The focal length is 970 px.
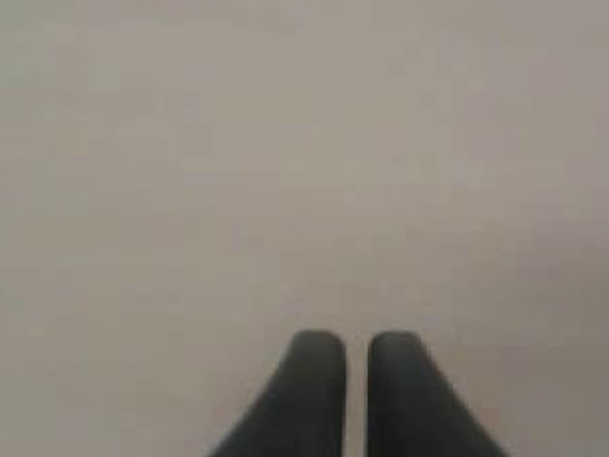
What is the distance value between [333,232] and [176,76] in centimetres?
15.9

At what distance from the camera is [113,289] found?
1.293ft

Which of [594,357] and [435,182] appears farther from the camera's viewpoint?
[435,182]

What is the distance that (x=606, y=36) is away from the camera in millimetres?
568

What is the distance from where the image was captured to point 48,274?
0.402m

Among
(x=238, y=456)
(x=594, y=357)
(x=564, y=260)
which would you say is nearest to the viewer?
(x=238, y=456)

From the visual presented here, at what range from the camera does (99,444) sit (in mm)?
334

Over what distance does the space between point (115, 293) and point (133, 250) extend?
2.7cm

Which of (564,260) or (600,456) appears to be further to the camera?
(564,260)

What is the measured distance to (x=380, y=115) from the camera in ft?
1.631

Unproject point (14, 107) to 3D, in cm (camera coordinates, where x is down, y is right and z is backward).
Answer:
(-6.1, -14.6, -50.3)

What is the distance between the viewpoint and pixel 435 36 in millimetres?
567

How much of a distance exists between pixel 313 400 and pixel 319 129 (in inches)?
15.66

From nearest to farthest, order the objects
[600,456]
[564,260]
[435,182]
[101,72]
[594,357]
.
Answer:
[600,456] → [594,357] → [564,260] → [435,182] → [101,72]

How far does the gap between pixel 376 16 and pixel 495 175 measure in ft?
0.572

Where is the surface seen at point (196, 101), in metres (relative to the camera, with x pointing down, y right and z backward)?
(-0.066, -0.056, -0.507)

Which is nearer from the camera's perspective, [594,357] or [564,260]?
[594,357]

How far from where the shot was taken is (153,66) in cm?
53.7

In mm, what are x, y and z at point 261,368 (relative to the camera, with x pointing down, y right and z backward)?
(51, -15, -358)

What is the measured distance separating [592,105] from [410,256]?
164 mm

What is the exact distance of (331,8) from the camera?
23.49 inches

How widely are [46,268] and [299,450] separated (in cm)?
33.5

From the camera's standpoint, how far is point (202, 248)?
413 millimetres
